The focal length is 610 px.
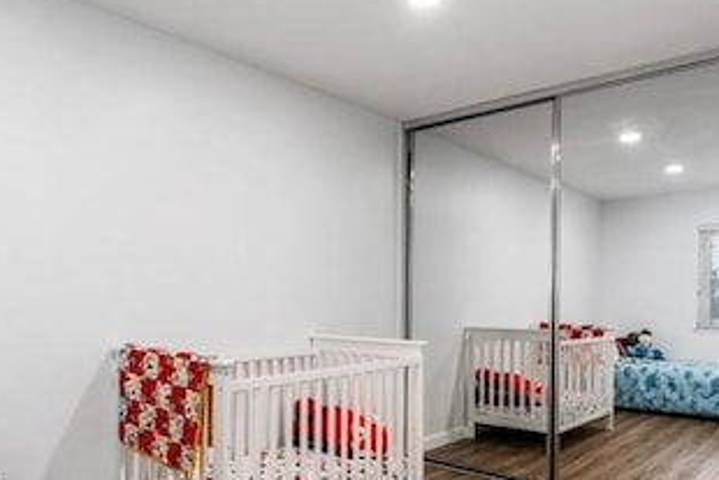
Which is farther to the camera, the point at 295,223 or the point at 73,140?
the point at 295,223

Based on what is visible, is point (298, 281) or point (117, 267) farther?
point (298, 281)

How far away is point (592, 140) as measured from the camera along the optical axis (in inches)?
165

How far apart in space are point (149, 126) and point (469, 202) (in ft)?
8.96

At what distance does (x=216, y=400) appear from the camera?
2.26 meters

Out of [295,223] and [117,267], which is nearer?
[117,267]

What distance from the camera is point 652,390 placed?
435 cm

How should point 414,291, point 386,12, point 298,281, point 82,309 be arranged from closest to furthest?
point 82,309 → point 386,12 → point 298,281 → point 414,291

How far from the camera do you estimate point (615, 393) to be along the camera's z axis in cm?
446

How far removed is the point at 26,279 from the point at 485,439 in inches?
144

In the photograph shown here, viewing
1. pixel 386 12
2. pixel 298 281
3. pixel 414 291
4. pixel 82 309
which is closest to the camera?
pixel 82 309

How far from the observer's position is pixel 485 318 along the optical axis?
4.78m

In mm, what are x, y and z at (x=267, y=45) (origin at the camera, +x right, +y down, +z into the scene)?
(-513, -1004, 3381)

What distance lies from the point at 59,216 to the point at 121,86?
2.36 feet

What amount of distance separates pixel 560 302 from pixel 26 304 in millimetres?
3123

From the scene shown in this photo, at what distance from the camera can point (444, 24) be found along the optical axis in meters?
3.24

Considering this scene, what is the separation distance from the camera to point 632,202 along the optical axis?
423cm

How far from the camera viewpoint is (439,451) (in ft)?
15.1

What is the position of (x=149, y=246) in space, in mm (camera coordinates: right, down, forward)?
(-1045, 43, 2913)

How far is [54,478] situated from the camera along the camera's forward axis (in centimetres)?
241

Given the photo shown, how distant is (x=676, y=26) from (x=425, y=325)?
7.91ft

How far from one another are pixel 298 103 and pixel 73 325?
2025mm

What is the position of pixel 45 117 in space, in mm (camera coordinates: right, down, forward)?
(-1365, -520, 2578)
